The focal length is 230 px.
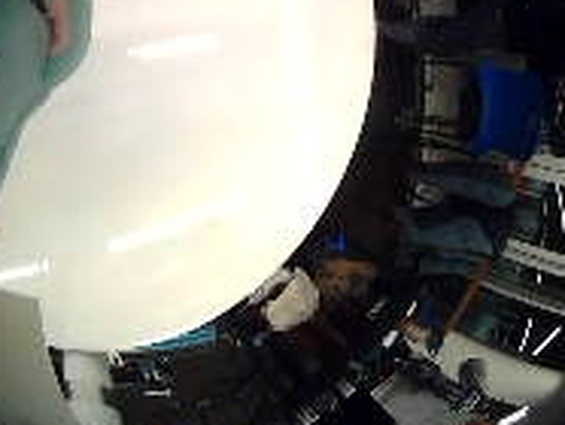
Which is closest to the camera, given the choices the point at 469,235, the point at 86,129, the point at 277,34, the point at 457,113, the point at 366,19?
the point at 86,129

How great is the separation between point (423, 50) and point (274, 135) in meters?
1.365

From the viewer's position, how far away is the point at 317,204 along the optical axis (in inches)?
16.58

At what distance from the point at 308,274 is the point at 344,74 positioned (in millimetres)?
1213

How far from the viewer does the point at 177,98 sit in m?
0.221

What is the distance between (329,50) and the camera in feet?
0.944

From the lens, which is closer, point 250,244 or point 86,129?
point 86,129

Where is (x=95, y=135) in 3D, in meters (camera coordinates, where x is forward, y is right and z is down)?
(0.194, -0.207, -0.066)

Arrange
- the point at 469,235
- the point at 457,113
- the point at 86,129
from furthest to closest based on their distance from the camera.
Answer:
1. the point at 457,113
2. the point at 469,235
3. the point at 86,129

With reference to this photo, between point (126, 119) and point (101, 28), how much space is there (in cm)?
10.6

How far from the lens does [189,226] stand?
309 mm

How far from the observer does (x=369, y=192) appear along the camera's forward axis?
1884mm

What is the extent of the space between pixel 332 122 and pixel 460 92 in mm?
2251

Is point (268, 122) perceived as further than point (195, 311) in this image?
No

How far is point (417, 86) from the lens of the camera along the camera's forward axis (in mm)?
1717

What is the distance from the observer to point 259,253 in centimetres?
39.9

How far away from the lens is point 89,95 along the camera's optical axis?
0.170 metres

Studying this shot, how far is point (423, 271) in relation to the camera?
1.323 m

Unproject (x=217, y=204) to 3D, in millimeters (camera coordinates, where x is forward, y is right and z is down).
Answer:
(315, -90, -8)

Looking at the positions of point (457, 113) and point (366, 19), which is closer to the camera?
point (366, 19)

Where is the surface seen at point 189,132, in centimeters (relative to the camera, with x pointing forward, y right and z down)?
(24.8, -11.3, -9.0)

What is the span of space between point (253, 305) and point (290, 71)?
124.0 cm

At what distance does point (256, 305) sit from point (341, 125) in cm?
115.9
